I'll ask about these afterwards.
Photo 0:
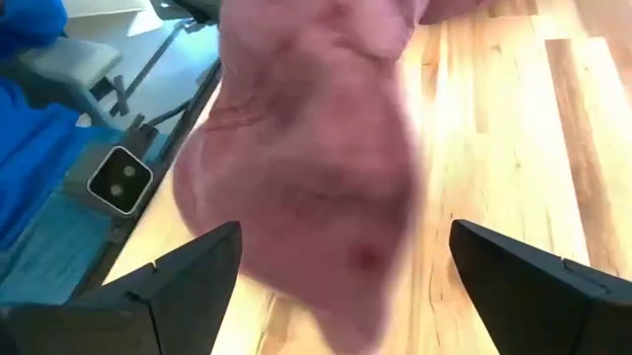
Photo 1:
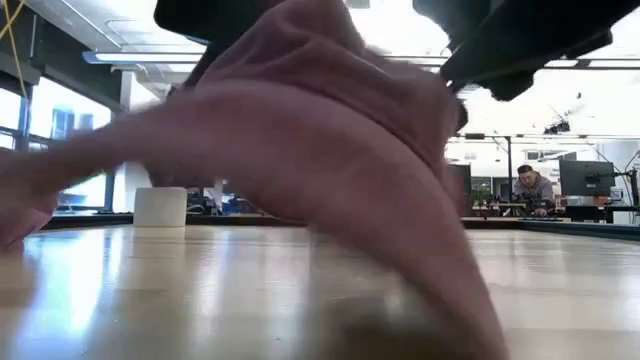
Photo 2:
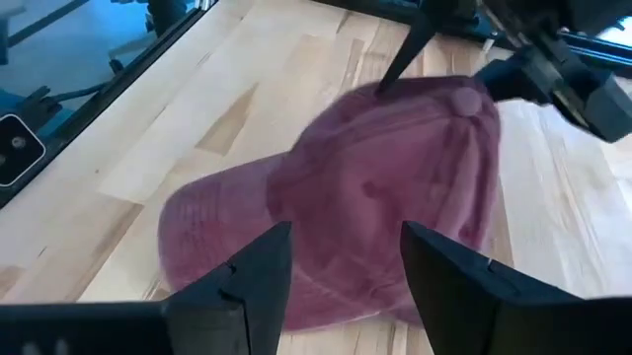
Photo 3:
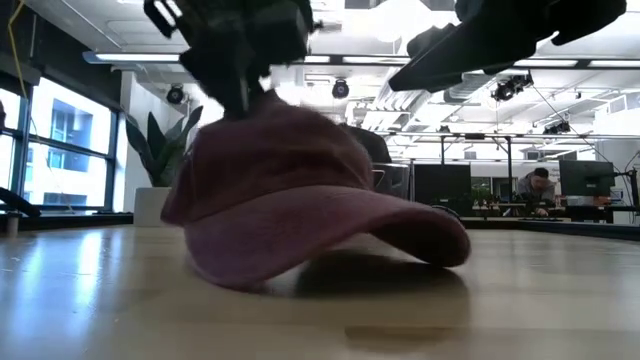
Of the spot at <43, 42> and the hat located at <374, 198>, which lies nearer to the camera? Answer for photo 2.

hat located at <374, 198>

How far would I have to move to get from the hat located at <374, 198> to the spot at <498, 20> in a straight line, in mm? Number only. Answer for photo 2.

125

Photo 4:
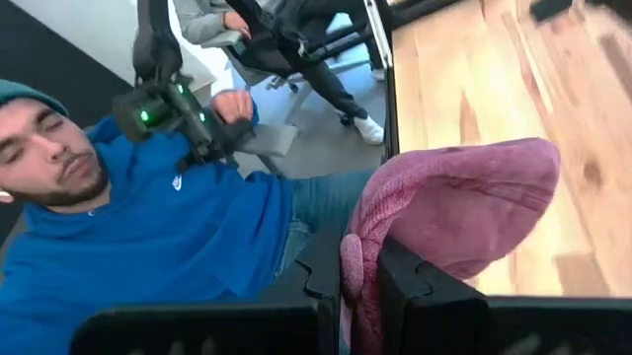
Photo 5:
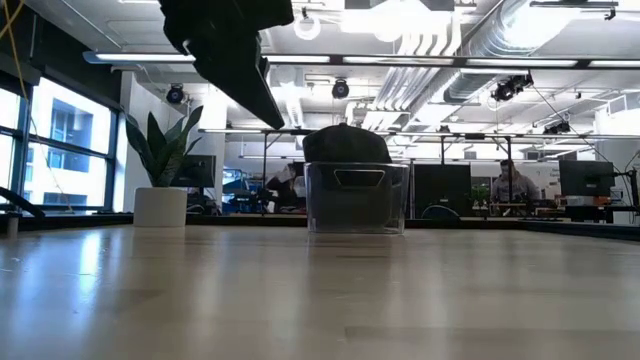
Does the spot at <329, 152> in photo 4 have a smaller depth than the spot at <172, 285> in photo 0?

no

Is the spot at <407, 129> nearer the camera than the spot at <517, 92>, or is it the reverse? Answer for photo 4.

spot at <517, 92>

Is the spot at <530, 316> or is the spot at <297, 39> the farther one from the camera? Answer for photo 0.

spot at <297, 39>

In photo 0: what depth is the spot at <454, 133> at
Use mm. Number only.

248

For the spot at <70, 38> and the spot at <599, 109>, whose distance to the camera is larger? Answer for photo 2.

spot at <70, 38>

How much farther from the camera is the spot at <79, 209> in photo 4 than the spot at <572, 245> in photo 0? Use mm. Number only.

391

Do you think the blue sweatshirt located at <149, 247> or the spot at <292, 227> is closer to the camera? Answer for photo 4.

blue sweatshirt located at <149, 247>

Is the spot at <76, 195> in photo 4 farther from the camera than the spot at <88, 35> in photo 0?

no

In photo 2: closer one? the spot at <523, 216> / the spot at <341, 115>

spot at <341, 115>

